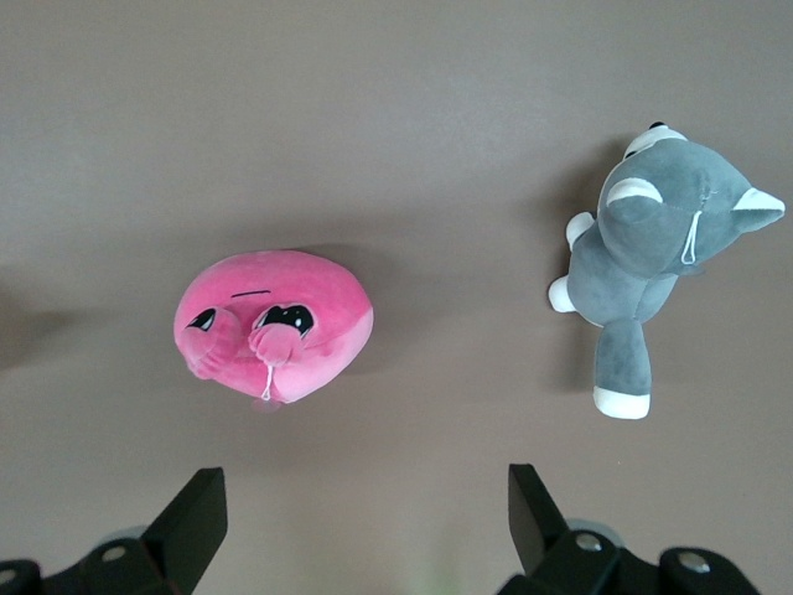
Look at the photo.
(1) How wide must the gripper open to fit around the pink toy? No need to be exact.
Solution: About 6 inches.
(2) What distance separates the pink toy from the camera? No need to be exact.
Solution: About 14 inches.
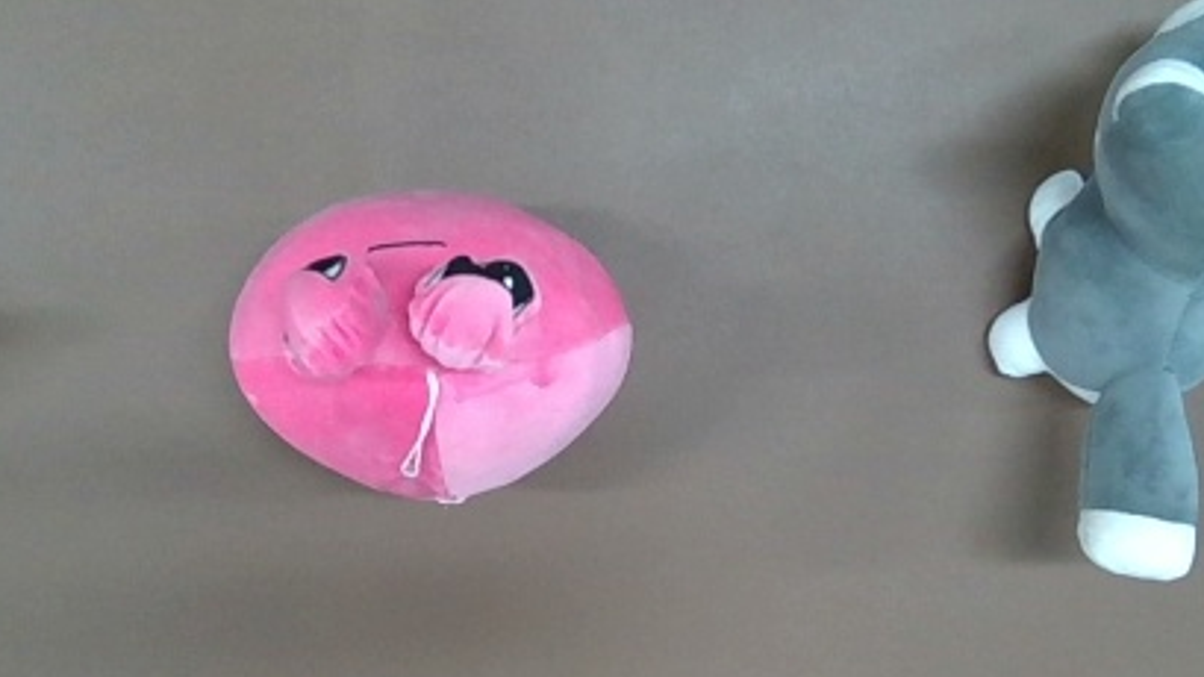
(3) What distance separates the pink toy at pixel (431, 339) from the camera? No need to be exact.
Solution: About 17 inches.
